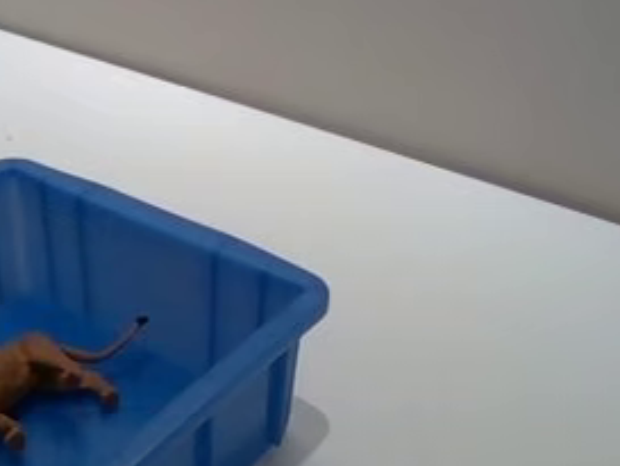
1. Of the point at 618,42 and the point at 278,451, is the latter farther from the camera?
No
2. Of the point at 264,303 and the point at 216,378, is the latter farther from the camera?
No
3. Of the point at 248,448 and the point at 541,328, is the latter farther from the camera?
Yes
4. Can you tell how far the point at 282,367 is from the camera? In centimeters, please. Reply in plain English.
I'd say 34.2 centimetres.
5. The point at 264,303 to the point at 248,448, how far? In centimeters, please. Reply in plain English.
About 5.9 centimetres, straight-line.
